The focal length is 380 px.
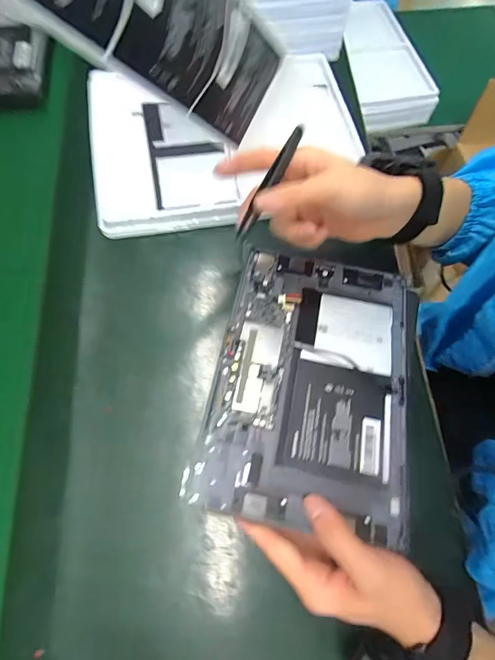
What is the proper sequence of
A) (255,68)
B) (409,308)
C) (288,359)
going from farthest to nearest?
(409,308), (288,359), (255,68)

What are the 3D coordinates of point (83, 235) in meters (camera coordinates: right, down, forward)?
(-0.177, -0.102, 0.414)

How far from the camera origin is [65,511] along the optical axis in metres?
0.33

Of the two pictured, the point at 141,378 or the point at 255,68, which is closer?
the point at 255,68

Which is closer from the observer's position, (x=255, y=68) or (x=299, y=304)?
(x=255, y=68)

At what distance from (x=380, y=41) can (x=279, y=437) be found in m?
0.89

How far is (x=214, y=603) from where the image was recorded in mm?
314

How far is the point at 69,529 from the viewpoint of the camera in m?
0.32

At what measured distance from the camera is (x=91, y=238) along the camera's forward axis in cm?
42.0

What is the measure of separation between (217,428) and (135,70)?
0.25 m

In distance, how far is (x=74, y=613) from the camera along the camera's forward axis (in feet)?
1.00

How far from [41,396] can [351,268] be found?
328 mm

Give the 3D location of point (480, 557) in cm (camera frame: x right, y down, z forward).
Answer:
(18.5, 18.1, 30.7)

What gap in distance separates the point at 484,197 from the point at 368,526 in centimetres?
30.8

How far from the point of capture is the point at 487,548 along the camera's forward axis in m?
0.30

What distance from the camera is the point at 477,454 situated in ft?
1.11

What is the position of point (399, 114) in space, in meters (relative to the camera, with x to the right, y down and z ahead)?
(0.313, -0.445, 0.804)

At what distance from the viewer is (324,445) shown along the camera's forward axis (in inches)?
12.37

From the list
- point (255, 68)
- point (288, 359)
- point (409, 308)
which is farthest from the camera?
point (409, 308)

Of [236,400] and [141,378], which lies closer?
[236,400]

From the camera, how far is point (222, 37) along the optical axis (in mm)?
248

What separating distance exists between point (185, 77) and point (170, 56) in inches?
0.74

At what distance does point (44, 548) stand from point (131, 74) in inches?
14.09
